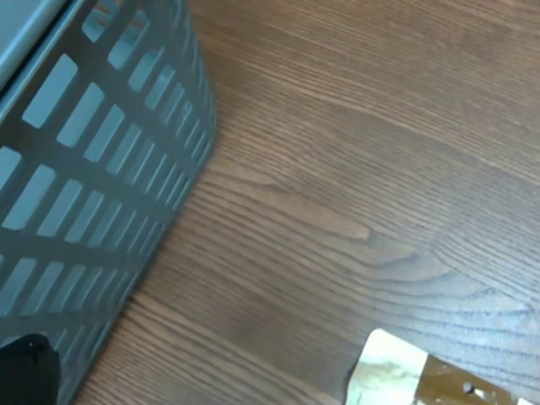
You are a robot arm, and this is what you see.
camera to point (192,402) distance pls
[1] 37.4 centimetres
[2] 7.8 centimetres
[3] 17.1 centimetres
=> [1]
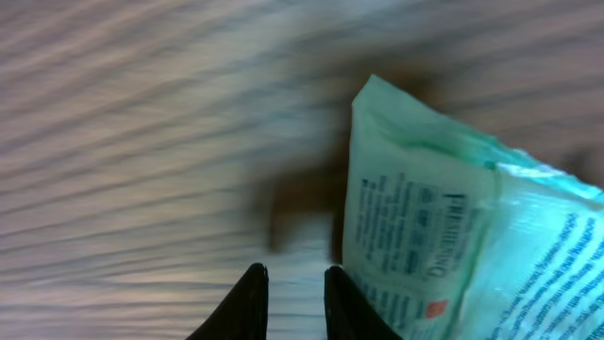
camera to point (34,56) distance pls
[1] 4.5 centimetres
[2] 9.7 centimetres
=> [2]
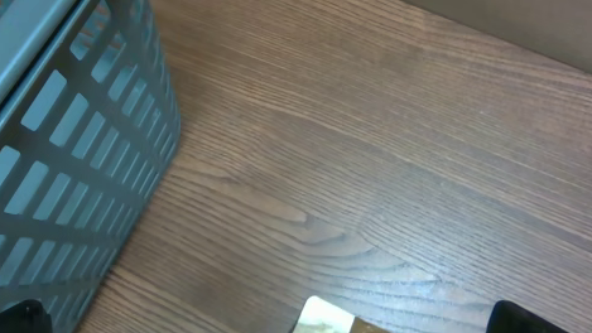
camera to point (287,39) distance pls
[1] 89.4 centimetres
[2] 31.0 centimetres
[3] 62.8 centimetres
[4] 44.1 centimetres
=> [4]
